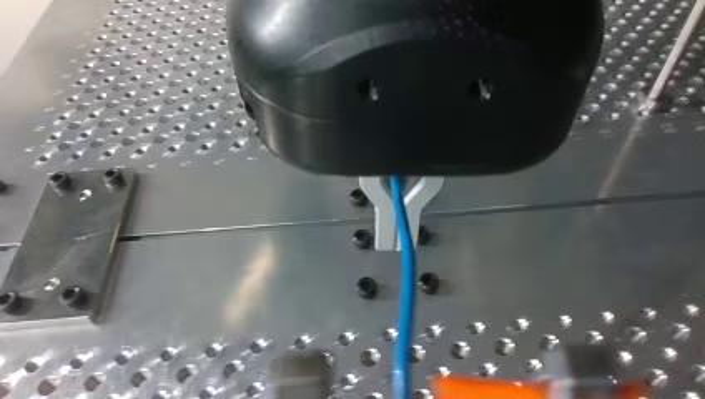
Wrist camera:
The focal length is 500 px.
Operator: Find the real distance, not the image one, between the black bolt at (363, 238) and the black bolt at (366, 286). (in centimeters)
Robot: About 3.0 cm.
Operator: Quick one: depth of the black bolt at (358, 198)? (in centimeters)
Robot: Approximately 28.3 cm.
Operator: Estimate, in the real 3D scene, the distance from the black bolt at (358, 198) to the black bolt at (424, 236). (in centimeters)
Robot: Roughly 4.5 cm.
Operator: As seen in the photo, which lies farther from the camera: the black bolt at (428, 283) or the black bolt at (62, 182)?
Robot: The black bolt at (62, 182) is more distant.
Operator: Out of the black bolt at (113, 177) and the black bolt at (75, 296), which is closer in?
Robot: Looks like the black bolt at (75, 296).
